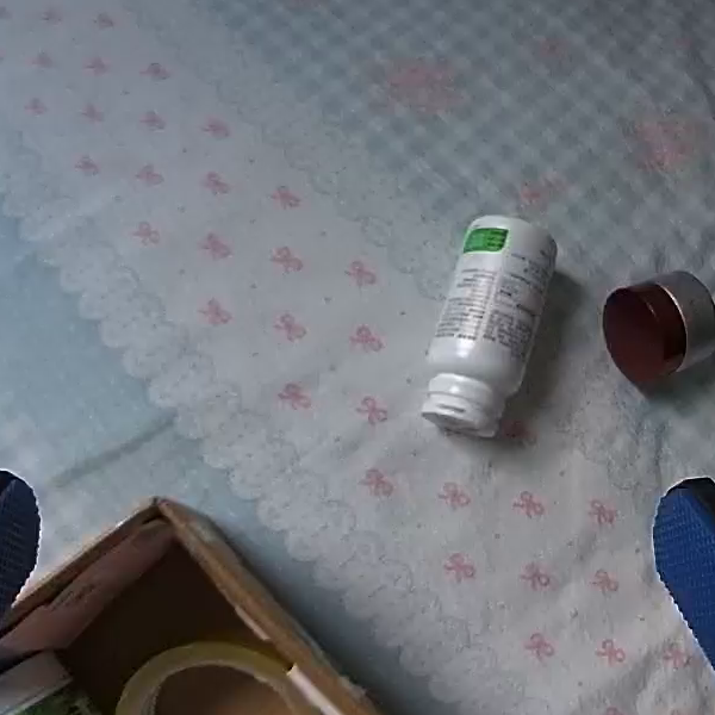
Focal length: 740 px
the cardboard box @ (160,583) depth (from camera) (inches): 13.0
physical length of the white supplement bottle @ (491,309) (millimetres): 109
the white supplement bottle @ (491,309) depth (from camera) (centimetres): 34.7
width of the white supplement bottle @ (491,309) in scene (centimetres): 4.7
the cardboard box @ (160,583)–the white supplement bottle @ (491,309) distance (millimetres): 211
